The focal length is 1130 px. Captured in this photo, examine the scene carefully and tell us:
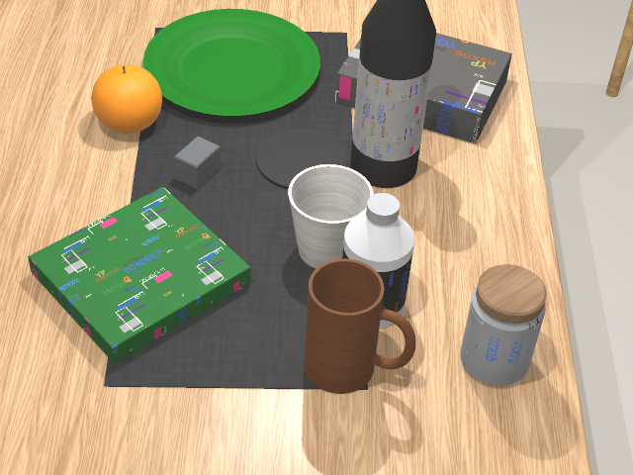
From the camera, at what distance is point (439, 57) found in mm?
1350

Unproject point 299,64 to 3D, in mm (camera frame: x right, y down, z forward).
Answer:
(-21, -212, 1385)

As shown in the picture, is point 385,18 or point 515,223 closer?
point 385,18

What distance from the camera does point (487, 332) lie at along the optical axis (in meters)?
1.017

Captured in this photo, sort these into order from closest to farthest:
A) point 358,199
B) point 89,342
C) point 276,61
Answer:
point 89,342
point 358,199
point 276,61

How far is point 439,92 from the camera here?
130.3cm

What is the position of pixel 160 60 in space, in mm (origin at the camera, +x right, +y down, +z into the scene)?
(-191, -216, 1377)

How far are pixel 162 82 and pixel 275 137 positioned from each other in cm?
16.0

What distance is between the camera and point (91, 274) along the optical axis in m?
1.110

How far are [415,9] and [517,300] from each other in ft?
1.015

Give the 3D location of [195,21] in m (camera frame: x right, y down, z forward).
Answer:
(-0.154, -0.275, 1.434)

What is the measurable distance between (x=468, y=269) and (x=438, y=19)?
45.0cm

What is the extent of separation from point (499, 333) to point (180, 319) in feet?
1.015

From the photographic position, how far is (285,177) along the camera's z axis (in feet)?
4.105

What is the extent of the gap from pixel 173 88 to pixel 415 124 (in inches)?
12.40

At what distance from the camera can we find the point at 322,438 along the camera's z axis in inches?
40.09

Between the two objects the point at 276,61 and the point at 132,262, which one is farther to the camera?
the point at 276,61

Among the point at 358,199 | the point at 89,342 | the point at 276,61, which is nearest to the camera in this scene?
the point at 89,342

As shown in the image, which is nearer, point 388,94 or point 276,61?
point 388,94

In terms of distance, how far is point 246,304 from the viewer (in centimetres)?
112.5

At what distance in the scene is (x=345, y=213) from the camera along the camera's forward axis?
1179 mm

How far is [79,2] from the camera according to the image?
4.854 feet

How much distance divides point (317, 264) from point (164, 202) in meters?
0.177
